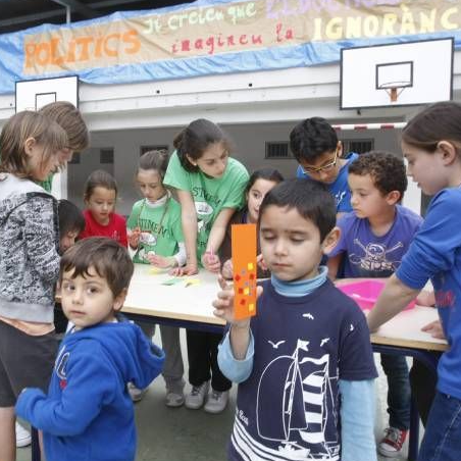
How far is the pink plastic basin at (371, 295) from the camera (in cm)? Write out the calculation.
Edges: (336, 282), (414, 306)
Real span ≈ 30.4 cm
Span in the image = √((414 − 336)² + (306 − 282)²) = 82 px
Focal length ≈ 500 px
Depth = focal length × real span / span in the image = 500 × 30.4 / 82 = 185.4 cm
